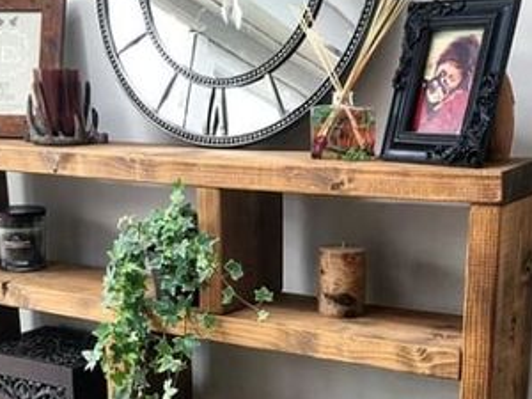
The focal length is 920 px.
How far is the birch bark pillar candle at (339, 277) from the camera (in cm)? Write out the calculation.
Edges: (342, 246), (342, 318)
Physical size ≈ 11.1 cm
Apparent size = 318 - 246 = 72 px
Distance = focal length * physical size / apparent size = 920 * 11.1 / 72 = 141.8 cm
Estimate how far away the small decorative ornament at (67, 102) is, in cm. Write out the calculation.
Edges: (28, 134), (107, 134)
Physical size ≈ 14.3 cm
Apparent size = 107 - 28 = 79 px
Distance = focal length * physical size / apparent size = 920 * 14.3 / 79 = 166.5 cm
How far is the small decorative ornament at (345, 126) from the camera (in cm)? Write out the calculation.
Edges: (309, 128), (375, 128)
Physical size ≈ 9.9 cm
Apparent size = 375 - 309 = 66 px
Distance = focal length * physical size / apparent size = 920 * 9.9 / 66 = 138.0 cm
